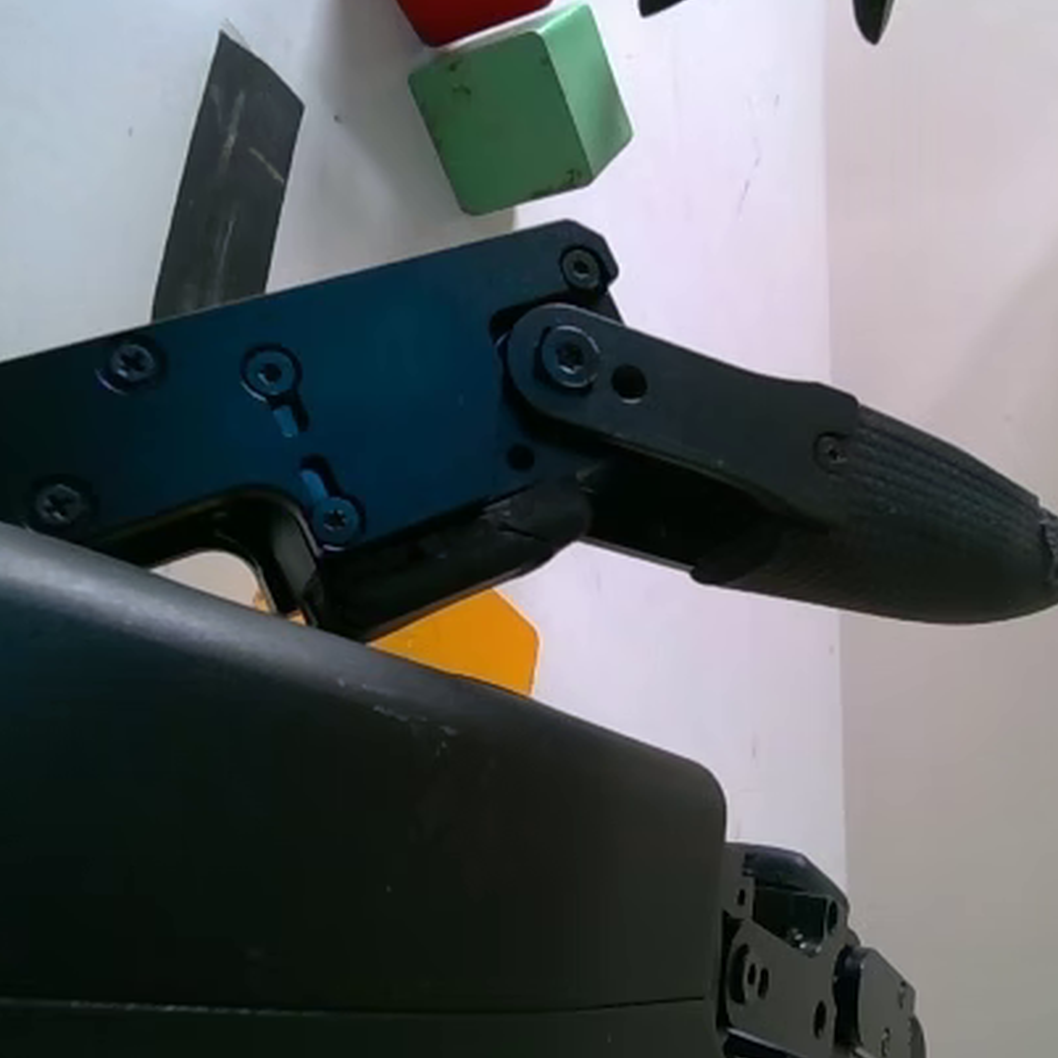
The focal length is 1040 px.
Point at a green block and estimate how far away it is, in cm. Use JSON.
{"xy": [522, 106], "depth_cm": 30.6}
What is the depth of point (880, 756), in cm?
64.1
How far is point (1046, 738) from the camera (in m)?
0.60
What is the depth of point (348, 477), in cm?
8.1
